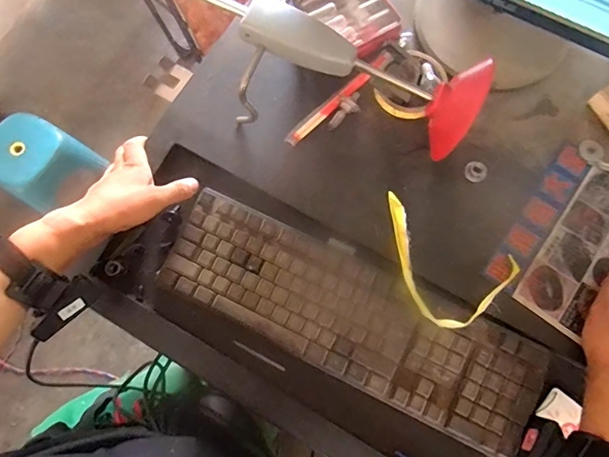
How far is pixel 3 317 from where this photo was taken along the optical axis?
0.35 m

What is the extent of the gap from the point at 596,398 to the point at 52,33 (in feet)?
6.60

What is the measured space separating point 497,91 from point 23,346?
153.8 cm

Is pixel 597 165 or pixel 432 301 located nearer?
pixel 432 301

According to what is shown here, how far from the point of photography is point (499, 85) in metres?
0.52

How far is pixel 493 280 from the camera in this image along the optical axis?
0.44 metres

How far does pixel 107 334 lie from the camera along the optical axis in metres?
1.40

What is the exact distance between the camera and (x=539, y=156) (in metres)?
0.49

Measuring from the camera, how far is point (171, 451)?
0.41m

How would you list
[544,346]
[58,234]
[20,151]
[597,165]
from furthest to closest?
[20,151], [597,165], [544,346], [58,234]

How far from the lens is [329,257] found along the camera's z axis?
1.520 feet

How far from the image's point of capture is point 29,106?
1546mm

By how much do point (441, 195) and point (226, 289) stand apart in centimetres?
27.1

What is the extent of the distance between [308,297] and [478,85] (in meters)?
0.28

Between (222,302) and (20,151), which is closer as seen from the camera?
(222,302)

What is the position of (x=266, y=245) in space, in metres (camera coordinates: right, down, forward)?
(-0.043, 0.020, 0.465)

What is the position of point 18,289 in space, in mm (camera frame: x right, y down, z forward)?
(-250, 53, 359)

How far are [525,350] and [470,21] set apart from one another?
1.356 ft

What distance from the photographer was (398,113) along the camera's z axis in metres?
0.50

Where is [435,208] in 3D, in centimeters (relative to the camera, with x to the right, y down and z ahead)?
(15.3, -2.3, 48.0)

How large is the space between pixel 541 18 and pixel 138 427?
63.7 centimetres

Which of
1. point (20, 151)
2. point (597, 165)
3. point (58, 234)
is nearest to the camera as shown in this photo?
point (58, 234)
